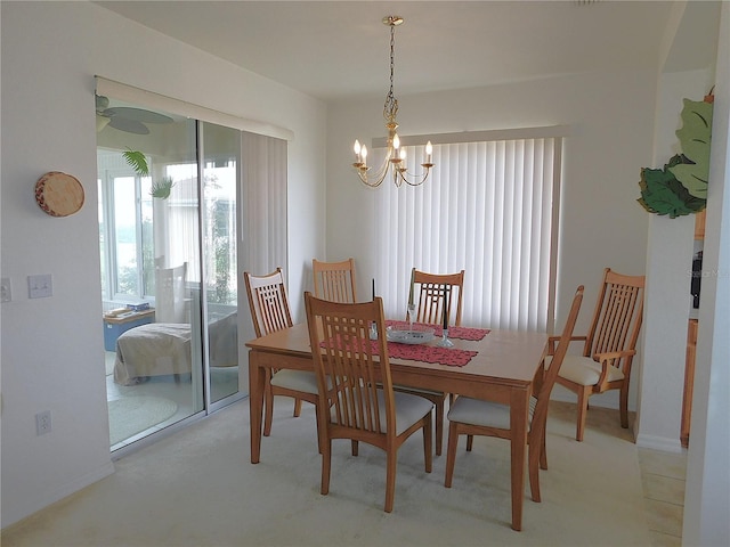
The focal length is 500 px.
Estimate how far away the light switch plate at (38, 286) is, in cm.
243.8
